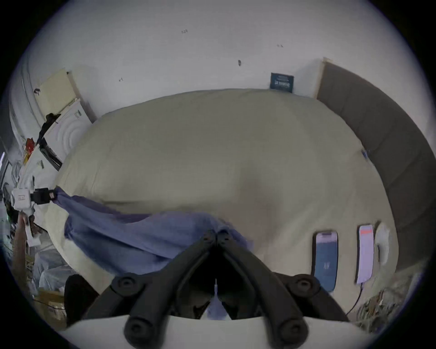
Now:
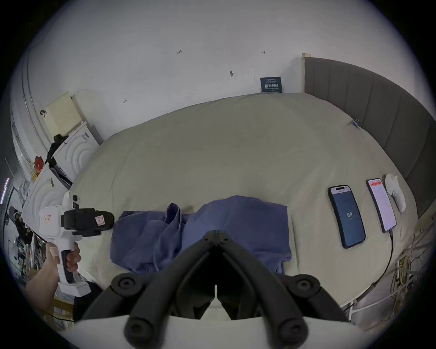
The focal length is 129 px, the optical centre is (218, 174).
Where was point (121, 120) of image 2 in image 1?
[116, 99]
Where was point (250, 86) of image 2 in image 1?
[258, 79]
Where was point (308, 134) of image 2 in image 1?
[312, 158]
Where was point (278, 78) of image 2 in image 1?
[291, 77]
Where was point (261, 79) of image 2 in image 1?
[272, 74]
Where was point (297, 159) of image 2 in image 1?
[291, 192]
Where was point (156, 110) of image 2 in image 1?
[153, 92]
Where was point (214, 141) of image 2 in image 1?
[204, 148]
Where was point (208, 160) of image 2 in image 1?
[192, 172]
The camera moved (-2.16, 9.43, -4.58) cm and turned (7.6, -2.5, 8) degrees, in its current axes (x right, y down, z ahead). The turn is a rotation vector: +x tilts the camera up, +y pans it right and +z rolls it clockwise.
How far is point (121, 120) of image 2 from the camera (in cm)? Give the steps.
Match in image 1: (116, 99)
Lens distortion: too large to triangulate
Depth by eye ≈ 101.4 cm
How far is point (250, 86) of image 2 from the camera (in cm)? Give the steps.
Match in image 1: (258, 79)
Lens distortion: too large to triangulate
Depth by eye ≈ 85.2 cm
